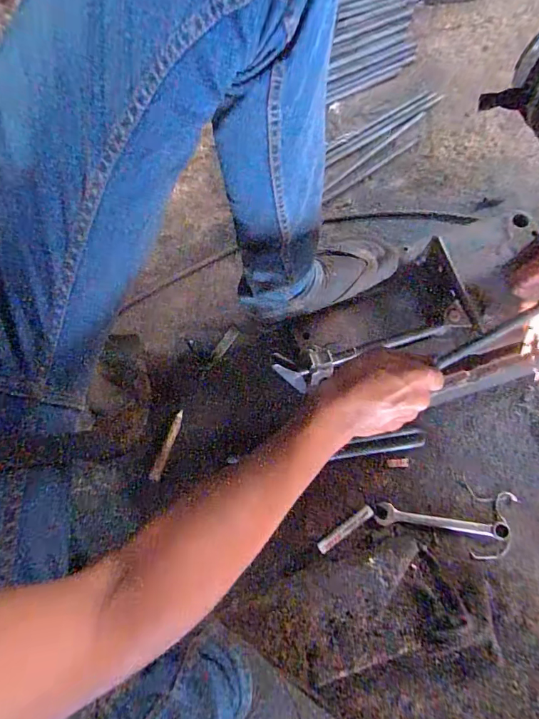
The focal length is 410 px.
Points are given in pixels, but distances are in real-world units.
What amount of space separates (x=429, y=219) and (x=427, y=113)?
26.0 centimetres

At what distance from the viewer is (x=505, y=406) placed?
2.245 ft

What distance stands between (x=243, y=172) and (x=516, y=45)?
926 millimetres

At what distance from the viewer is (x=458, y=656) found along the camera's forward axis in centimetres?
58.3

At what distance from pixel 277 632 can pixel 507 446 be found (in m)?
0.45

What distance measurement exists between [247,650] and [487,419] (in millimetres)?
495

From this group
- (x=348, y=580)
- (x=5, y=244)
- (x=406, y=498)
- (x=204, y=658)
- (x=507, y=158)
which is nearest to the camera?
(x=5, y=244)

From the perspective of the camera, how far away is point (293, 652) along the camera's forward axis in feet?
1.75

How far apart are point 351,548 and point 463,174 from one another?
72.9 centimetres

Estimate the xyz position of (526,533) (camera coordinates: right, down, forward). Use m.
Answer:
(0.391, 0.264, 0.631)

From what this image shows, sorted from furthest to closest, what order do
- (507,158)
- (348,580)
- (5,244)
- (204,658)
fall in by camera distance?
(507,158), (348,580), (204,658), (5,244)

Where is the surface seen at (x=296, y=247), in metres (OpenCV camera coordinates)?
(0.033, -0.134, 0.499)

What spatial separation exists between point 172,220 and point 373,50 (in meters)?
0.57

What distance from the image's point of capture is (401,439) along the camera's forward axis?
675mm

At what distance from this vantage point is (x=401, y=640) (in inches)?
21.93

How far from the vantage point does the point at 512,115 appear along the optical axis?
847 mm

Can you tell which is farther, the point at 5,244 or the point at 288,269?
the point at 288,269

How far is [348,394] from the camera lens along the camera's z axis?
386 mm

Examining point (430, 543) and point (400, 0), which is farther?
point (400, 0)

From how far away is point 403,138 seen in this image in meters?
0.85

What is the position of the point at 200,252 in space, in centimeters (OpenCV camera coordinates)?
(-13.3, -20.5, 79.9)

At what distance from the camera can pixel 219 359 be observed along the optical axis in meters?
0.72

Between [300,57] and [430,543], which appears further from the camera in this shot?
[430,543]
